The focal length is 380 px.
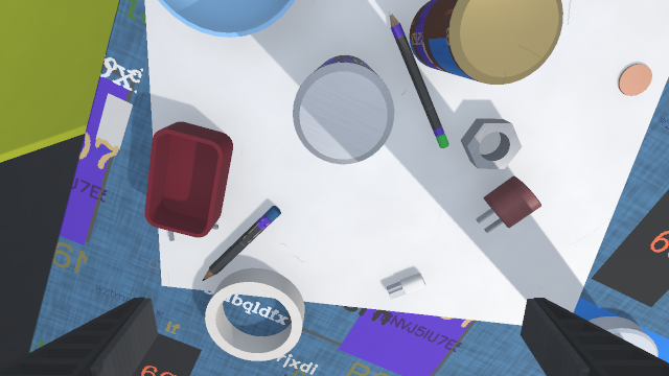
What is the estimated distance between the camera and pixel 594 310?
0.393 meters

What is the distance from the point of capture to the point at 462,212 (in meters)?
0.358

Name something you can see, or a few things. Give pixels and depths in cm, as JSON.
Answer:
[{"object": "tray", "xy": [187, 179], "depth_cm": 35.1}, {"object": "plug", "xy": [509, 204], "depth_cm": 31.7}, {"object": "pencil", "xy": [418, 81], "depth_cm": 31.0}, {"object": "nut", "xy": [504, 146], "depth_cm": 32.4}, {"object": "can", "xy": [343, 111], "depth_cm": 19.5}]

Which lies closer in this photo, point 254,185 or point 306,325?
point 254,185

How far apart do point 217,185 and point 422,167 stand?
179 mm

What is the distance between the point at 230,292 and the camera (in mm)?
369

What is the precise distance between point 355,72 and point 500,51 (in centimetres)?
6.9

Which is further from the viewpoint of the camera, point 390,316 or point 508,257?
point 390,316

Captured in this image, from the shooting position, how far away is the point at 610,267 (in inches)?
14.75

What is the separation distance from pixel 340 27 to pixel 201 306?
0.308 m

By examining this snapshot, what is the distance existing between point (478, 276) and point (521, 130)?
148mm

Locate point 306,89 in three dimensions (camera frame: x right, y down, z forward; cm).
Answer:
(-1.4, -4.9, 19.2)

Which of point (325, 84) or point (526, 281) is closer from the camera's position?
point (325, 84)

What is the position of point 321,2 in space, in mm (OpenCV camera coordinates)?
(-10, -145, 299)

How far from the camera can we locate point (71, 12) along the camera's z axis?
73.1 cm

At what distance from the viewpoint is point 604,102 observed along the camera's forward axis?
319 mm

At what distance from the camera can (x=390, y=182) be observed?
0.350 meters

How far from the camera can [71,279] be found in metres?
0.398
